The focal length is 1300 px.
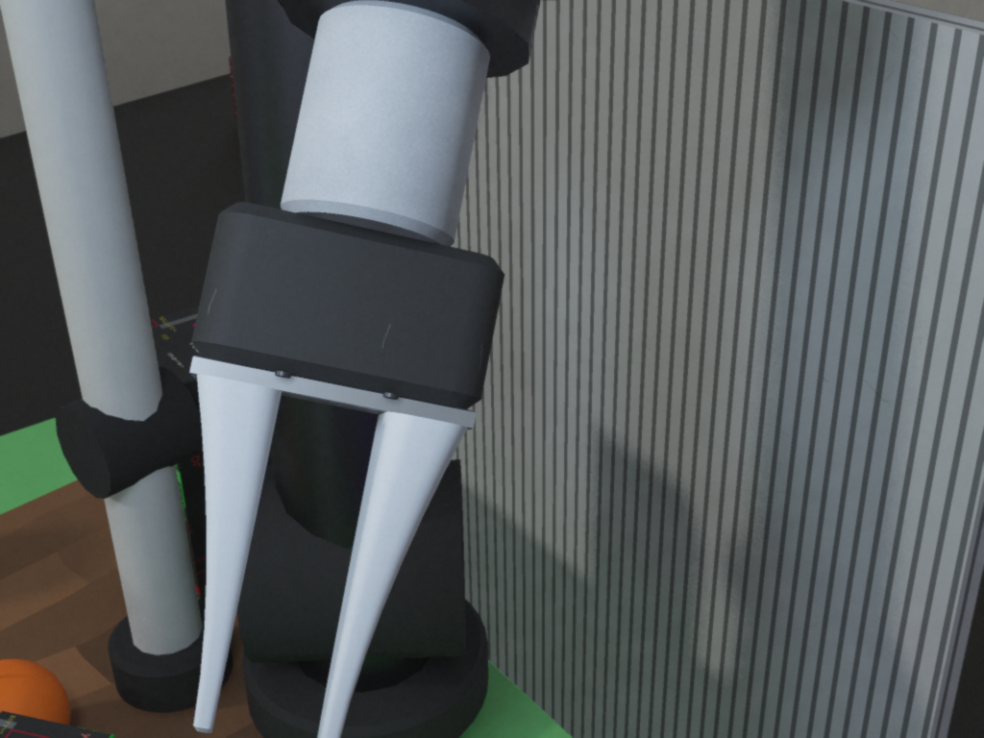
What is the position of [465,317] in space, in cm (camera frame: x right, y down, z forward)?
(-0.8, -1.6, 40.9)

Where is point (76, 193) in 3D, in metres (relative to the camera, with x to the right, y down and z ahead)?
(-0.195, -0.082, 0.609)

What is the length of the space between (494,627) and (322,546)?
584 millimetres

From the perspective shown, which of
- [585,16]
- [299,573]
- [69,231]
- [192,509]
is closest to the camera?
[69,231]

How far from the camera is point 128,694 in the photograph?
753 millimetres

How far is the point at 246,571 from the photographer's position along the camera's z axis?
672 mm

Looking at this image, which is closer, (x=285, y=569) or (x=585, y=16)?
(x=285, y=569)

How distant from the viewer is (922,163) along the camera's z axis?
0.672 metres

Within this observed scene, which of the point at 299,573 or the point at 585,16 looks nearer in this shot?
the point at 299,573

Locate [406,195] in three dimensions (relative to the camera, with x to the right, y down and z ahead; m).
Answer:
(-0.026, -0.053, 0.396)

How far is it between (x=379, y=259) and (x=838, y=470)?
0.468 meters

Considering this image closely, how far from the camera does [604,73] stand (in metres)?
0.852

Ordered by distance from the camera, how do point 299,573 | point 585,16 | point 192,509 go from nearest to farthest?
point 299,573 → point 192,509 → point 585,16

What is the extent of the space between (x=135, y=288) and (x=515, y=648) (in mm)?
667

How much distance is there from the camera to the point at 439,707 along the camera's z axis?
71.1 cm

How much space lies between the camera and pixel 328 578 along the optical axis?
0.672 metres

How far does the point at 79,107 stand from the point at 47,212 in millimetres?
59

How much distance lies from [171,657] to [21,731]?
0.401 feet

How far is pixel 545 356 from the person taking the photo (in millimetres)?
1014

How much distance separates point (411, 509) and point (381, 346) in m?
0.051

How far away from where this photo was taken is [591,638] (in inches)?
42.99

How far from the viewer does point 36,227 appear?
11.686ft
